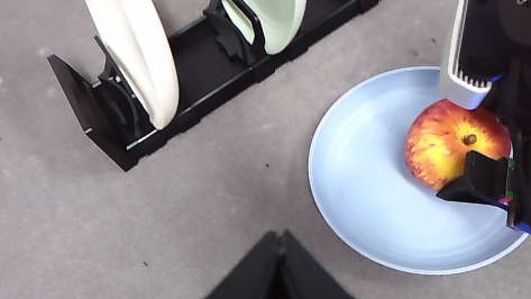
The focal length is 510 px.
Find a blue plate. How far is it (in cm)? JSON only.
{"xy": [383, 214], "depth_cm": 44.0}
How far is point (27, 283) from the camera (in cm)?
48.6
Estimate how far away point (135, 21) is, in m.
0.389
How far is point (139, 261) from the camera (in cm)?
47.4
